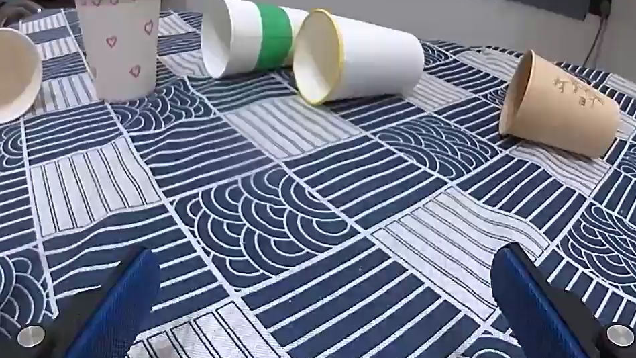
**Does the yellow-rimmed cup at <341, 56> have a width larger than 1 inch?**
yep

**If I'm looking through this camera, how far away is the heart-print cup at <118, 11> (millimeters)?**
259 millimeters

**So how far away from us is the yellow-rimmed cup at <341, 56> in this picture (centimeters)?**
27.9 centimeters

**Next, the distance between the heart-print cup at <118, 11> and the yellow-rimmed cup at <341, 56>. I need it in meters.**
0.163 meters

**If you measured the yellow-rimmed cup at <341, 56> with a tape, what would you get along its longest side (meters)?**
0.106 meters

